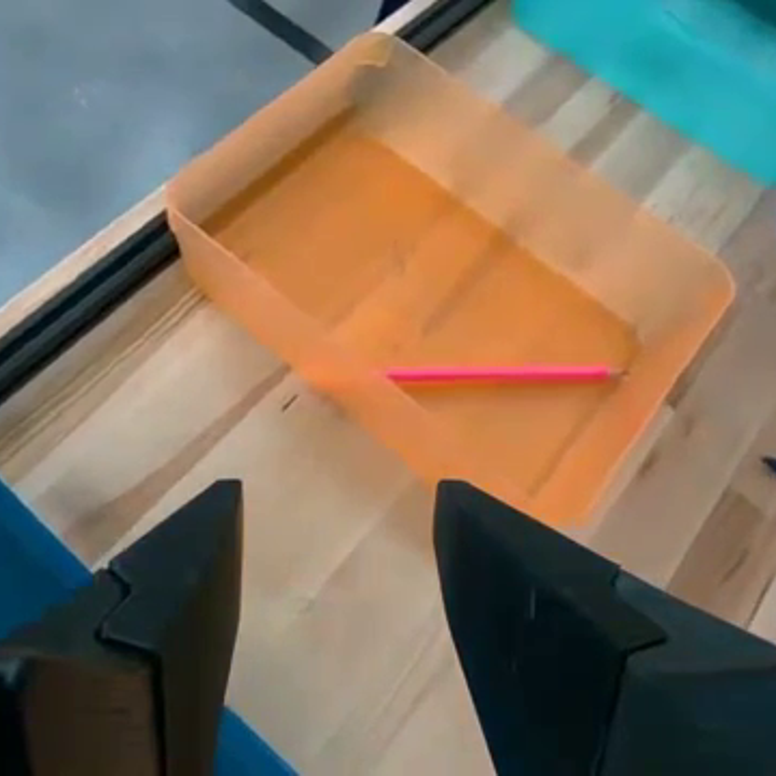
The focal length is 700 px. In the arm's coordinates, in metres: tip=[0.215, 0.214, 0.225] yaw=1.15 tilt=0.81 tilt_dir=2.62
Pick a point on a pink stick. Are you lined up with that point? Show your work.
Pink stick: at (499, 371)
Where the gripper would land, going straight down: (259, 664)
Offset right in the image ~ 0.135 m
Offset up in the image ~ 0.157 m
Image right, in the arm's axes = (cos(yaw), sin(yaw)) = (cos(1.15), sin(1.15)) = (0.408, 0.913)
Image up, in the arm's axes = (-sin(yaw), cos(yaw)) = (-0.913, 0.408)
Move = offset right * image right + offset up * image up = 0.135 * (0.408, 0.913) + 0.157 * (-0.913, 0.408) = (-0.088, 0.187) m
New position = tip + move = (0.215, 0.214) + (-0.088, 0.187) = (0.127, 0.401) m
Distance to move = sqrt((-0.088)**2 + 0.187**2) = 0.207 m
Lined up (within 0.02 m)? 0.207 >= 0.02, so no
